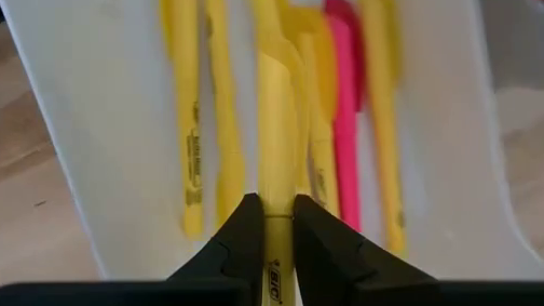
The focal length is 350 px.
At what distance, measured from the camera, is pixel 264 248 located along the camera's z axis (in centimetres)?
8.6

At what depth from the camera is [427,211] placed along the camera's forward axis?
18.6cm

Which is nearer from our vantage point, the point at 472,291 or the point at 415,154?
the point at 472,291

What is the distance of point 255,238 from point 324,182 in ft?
0.31

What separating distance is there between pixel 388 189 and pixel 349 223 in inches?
0.99

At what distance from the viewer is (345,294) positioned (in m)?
0.06

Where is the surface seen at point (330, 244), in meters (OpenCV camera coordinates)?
(0.012, 0.019, 0.074)

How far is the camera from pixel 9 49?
6.24 inches

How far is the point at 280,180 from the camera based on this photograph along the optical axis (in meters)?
0.10

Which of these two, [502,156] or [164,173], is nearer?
[164,173]

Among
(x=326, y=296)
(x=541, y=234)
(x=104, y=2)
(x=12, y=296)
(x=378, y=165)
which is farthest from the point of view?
(x=541, y=234)

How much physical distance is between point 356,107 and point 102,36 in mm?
122

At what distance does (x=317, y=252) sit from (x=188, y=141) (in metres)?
0.10

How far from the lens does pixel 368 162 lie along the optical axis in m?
0.18

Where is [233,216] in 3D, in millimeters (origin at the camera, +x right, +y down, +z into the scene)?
(-10, 16, 89)

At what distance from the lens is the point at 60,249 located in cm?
17.6

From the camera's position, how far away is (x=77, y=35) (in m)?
0.15

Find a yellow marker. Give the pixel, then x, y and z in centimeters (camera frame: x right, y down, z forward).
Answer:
(275, 118), at (0.1, -1.1, 10.9)
